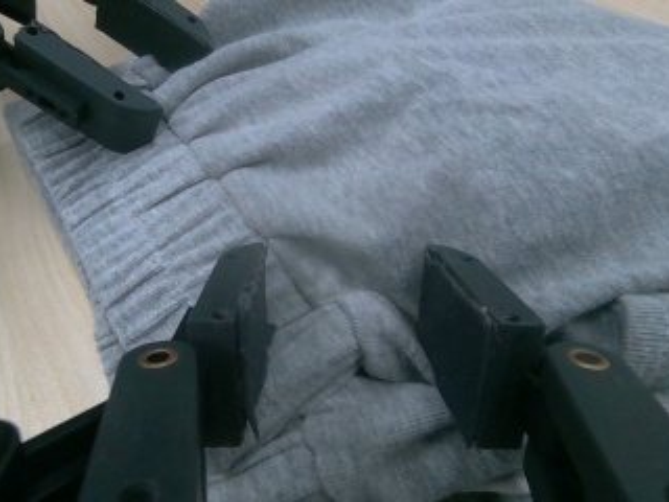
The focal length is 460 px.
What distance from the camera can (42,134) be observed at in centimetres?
17.2

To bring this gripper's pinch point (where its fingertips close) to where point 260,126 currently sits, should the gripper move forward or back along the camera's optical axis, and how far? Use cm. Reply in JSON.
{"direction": "forward", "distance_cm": 2.7}

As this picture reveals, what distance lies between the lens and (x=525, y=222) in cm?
9.6

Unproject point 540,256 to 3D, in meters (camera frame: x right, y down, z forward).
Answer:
(0.042, 0.001, 0.095)

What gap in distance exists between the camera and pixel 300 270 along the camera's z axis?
0.335ft

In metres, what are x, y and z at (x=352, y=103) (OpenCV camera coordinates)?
(0.005, -0.041, 0.127)

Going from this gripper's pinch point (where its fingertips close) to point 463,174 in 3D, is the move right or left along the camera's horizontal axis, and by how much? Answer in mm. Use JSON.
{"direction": "right", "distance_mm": 27}

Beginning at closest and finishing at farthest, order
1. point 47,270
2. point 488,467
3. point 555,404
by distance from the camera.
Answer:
point 555,404 → point 488,467 → point 47,270

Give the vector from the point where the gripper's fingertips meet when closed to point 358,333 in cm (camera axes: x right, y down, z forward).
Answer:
(0.4, 1.0, -2.0)

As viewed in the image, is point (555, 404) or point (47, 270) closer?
point (555, 404)

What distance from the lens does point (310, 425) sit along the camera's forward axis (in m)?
0.088

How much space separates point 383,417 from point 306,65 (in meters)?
0.115

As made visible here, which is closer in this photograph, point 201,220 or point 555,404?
point 555,404

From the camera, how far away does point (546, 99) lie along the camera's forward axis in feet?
0.436

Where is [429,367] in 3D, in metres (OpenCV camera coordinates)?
(0.019, 0.023, 0.092)

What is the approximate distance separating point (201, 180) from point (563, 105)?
106 mm

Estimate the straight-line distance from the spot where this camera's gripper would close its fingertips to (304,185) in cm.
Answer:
2.6

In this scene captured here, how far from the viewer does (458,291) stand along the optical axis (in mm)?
81

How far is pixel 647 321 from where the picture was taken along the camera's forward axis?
85mm

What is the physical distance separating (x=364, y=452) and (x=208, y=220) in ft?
0.234

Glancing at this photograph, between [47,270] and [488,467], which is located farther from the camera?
[47,270]

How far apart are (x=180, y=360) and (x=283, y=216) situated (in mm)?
52

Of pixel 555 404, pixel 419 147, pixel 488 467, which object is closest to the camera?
pixel 555 404

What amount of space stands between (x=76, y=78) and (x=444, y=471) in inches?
5.54

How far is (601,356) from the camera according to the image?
0.069m

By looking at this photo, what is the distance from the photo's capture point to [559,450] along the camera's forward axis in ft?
0.213
